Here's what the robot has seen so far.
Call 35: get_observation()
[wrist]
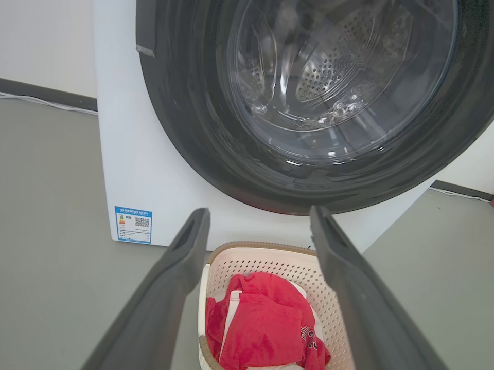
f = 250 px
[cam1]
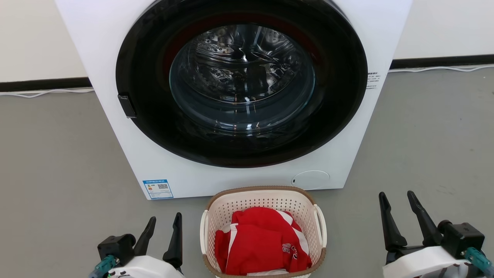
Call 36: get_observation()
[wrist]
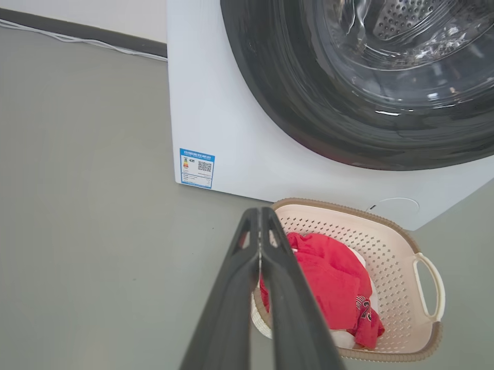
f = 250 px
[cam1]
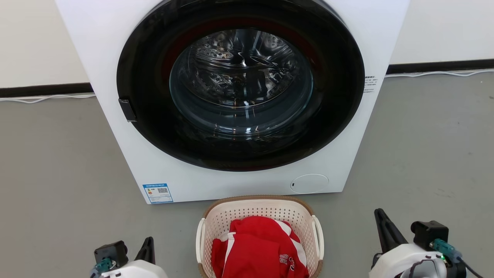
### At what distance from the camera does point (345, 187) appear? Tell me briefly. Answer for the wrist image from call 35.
Somewhere near 0.473 m.

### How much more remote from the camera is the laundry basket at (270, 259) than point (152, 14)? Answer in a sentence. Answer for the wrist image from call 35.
My estimate is 0.254 m.

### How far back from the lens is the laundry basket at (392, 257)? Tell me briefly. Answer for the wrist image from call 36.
Maybe 0.492 m.

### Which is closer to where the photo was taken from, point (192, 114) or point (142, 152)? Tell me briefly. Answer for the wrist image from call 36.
Point (192, 114), by the look of it.

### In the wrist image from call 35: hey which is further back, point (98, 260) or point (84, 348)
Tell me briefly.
Point (98, 260), by depth.

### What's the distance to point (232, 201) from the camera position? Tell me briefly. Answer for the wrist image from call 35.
Estimated at 0.503 m.

